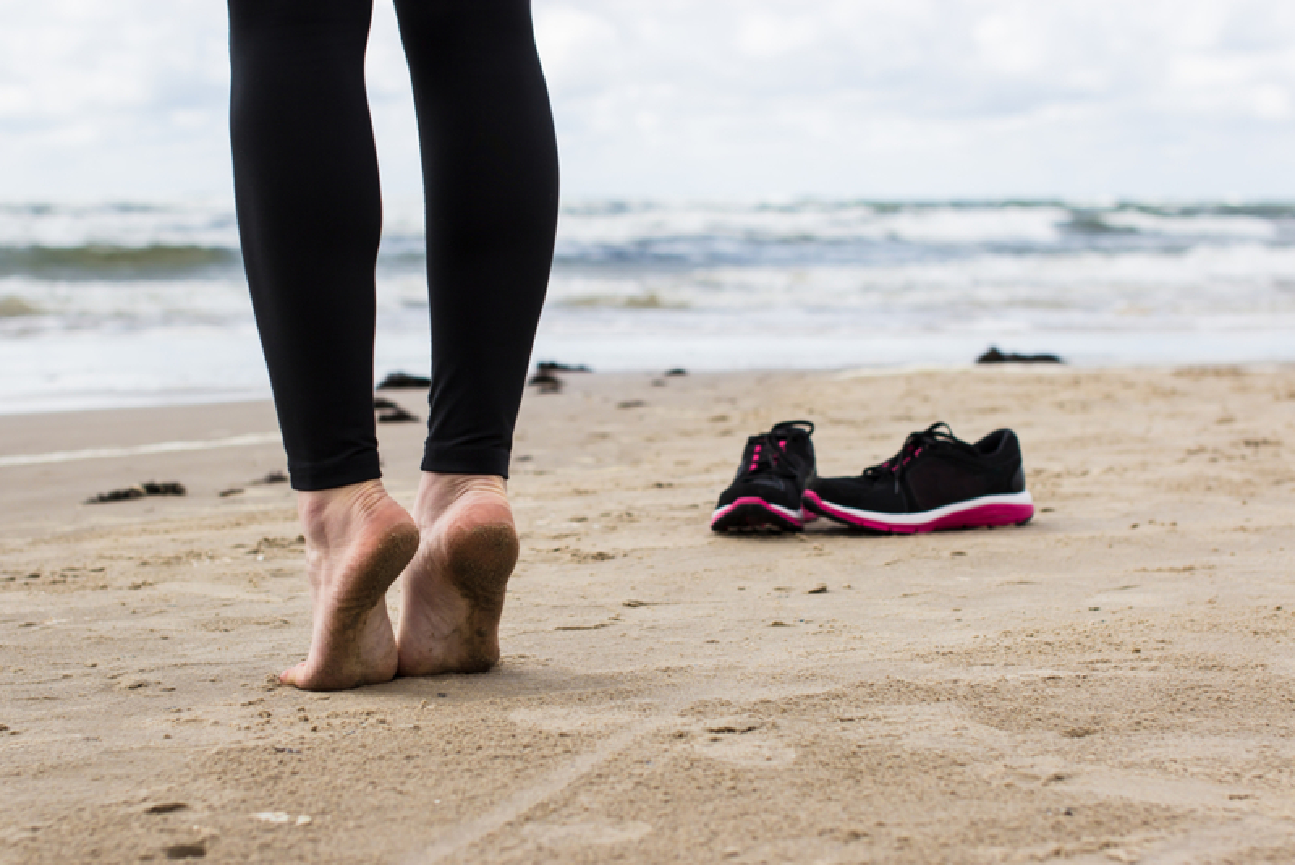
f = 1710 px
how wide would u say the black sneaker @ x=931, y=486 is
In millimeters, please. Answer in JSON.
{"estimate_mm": 111}
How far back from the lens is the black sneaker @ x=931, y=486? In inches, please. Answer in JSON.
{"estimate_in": 76.3}
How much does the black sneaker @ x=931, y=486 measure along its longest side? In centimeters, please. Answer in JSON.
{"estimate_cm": 25.0}
